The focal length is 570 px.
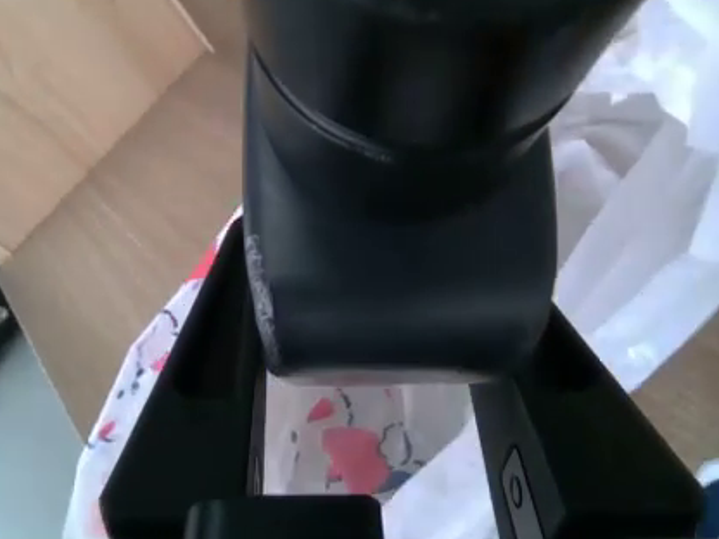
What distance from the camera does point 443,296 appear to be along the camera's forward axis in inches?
2.86

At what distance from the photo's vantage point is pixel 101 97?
557 millimetres

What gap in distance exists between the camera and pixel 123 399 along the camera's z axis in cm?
26.9

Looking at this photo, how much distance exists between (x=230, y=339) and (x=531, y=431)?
1.83 inches

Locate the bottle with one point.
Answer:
(396,170)

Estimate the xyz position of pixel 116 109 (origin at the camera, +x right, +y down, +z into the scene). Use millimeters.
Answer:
(-256, -169, 572)

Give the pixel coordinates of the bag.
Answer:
[699, 187]

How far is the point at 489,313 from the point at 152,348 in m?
0.238

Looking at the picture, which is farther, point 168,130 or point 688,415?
point 168,130

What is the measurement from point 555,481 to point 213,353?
0.051 meters

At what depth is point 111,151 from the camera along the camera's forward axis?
579mm

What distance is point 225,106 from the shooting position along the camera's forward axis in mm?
535

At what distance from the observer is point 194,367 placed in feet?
0.281

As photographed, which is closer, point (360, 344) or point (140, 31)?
point (360, 344)

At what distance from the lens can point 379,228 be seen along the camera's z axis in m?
0.072

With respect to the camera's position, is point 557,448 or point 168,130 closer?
point 557,448

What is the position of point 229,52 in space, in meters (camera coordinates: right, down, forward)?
(-0.138, -0.230, 0.583)

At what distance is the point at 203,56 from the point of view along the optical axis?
0.604m

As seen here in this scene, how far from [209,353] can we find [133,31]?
56.4 centimetres
